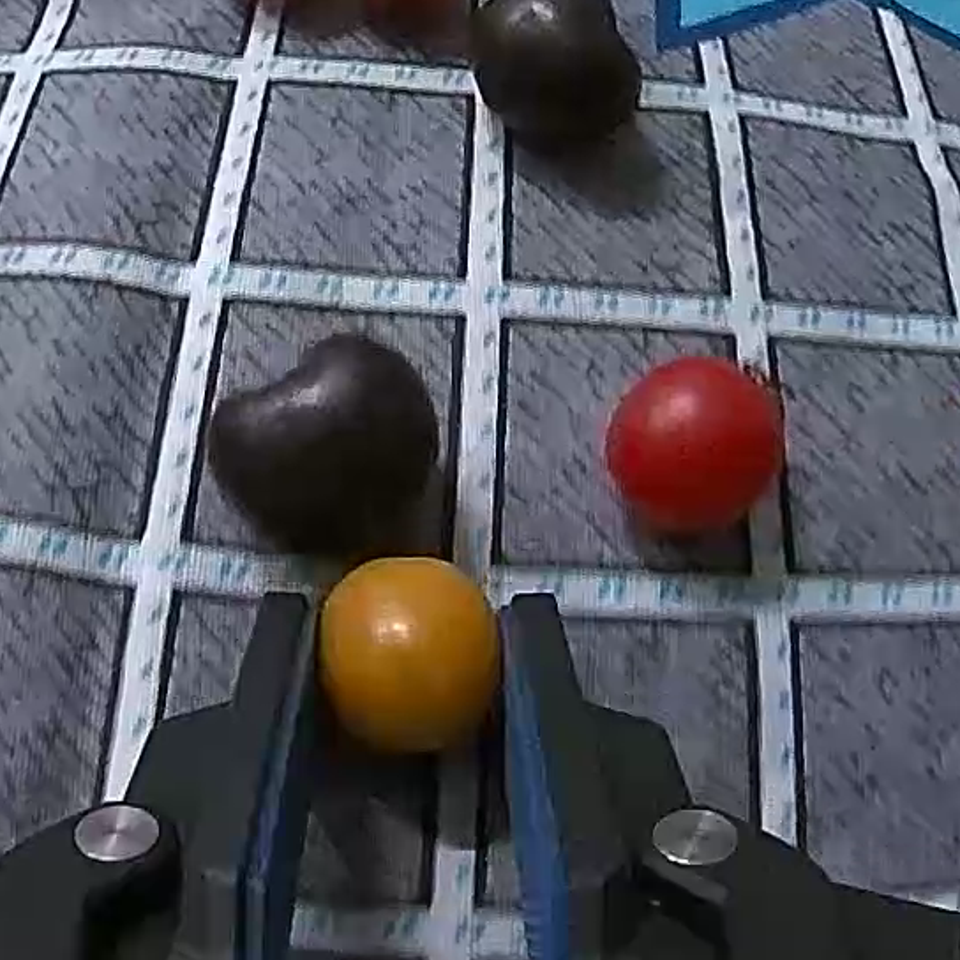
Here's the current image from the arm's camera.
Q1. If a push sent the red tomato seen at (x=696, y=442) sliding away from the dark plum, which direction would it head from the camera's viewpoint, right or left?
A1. right

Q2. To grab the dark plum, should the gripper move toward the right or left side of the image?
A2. left

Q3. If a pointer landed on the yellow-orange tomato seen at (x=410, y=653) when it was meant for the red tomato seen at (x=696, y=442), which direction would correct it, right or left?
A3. right

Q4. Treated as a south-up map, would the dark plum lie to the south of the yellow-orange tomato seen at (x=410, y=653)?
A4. yes

